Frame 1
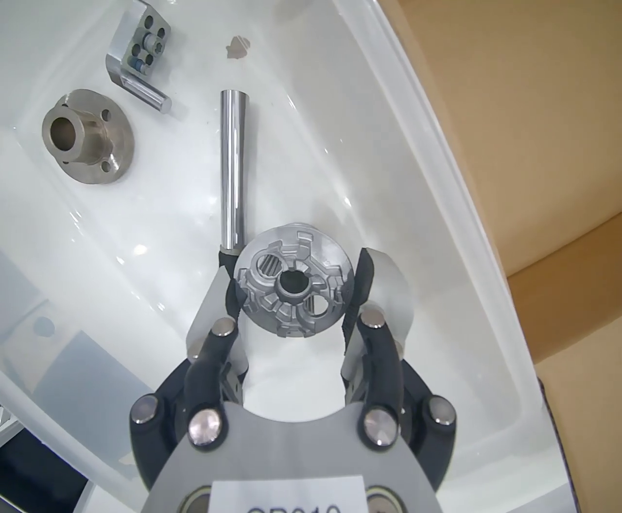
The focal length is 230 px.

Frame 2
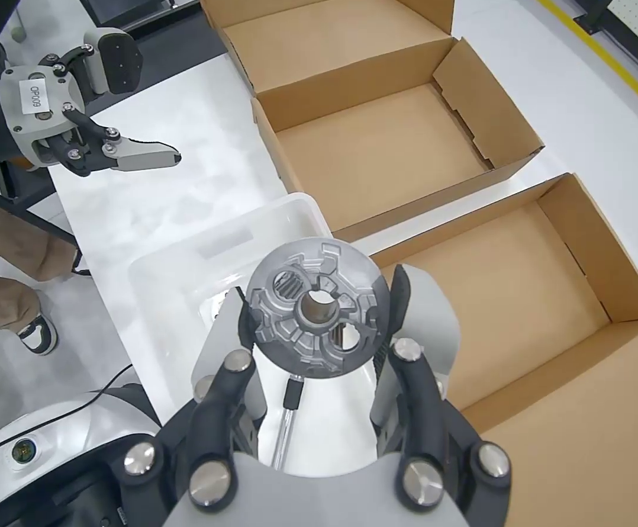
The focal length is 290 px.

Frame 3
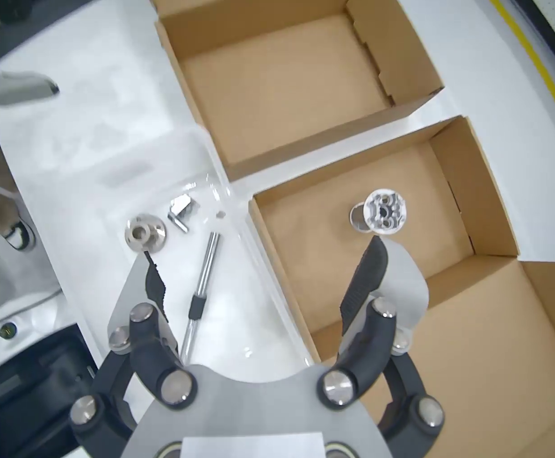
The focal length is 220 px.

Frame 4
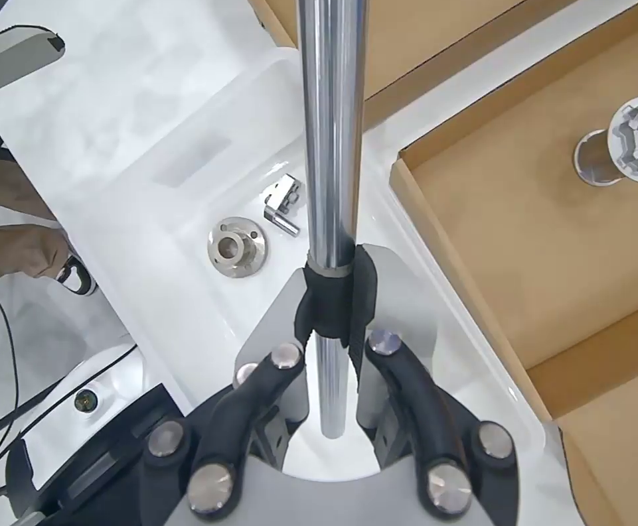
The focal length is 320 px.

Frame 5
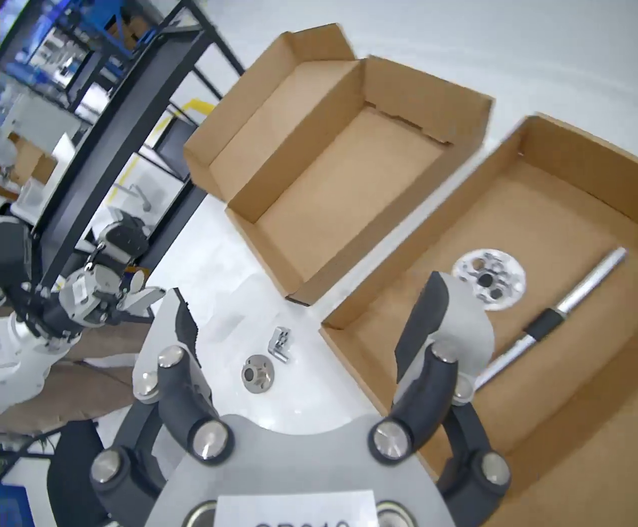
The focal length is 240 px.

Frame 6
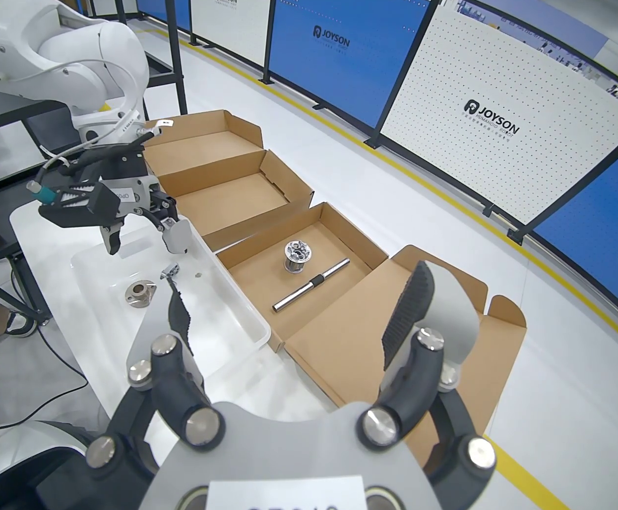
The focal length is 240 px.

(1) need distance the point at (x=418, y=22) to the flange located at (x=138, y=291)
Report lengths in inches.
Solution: 84.6 inches.
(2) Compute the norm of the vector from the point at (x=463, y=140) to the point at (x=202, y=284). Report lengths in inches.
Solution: 76.9 inches.
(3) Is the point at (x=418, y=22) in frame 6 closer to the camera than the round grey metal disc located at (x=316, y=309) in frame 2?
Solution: No.
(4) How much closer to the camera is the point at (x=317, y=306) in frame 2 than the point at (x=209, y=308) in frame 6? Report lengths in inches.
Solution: 12.8 inches.
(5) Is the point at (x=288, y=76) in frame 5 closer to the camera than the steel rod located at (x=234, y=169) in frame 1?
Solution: No.
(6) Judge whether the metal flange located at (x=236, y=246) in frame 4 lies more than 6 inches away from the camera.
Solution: Yes.
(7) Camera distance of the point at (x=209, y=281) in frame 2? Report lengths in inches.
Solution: 14.4 inches.
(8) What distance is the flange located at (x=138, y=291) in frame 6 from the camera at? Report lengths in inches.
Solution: 16.8 inches.
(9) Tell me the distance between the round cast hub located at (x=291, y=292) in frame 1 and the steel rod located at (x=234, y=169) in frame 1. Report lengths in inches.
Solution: 3.4 inches.
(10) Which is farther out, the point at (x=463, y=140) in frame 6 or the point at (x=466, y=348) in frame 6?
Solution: The point at (x=463, y=140) in frame 6.
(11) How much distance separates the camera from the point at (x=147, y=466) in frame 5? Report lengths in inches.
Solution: 2.5 inches.
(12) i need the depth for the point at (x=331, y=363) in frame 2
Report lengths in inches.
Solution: 4.4 inches.
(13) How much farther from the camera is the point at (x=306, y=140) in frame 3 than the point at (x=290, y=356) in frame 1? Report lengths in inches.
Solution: 3.0 inches.
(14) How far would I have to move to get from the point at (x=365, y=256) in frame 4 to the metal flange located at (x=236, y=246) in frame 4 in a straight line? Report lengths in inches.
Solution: 8.5 inches.
